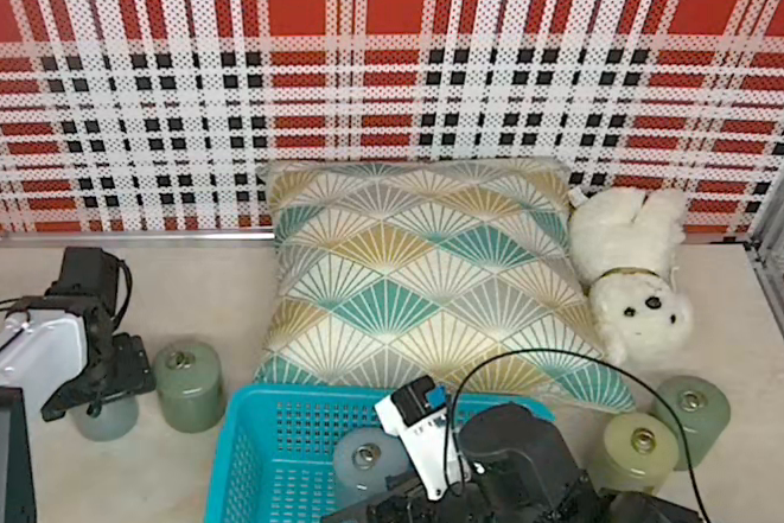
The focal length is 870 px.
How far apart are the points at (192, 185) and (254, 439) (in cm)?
44.9
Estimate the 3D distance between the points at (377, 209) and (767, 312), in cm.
55.4
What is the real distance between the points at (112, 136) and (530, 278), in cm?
58.5
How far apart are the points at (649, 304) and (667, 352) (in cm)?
7.0
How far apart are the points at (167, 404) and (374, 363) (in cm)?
24.9
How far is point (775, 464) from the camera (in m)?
1.01
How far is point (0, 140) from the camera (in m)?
1.16
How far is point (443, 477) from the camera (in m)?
0.66
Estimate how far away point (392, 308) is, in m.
0.96
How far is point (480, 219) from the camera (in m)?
1.03
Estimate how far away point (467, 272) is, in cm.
97.9
